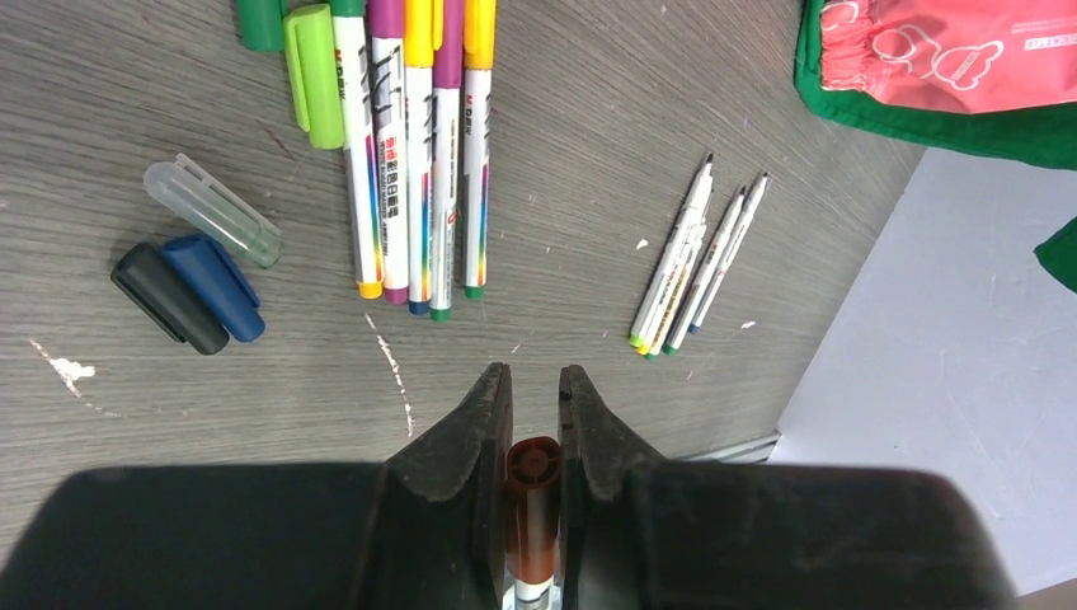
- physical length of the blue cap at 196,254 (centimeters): 4
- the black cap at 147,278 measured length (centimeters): 4
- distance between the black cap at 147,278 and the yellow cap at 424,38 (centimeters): 11
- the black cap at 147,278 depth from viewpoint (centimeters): 16
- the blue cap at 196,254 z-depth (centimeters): 16
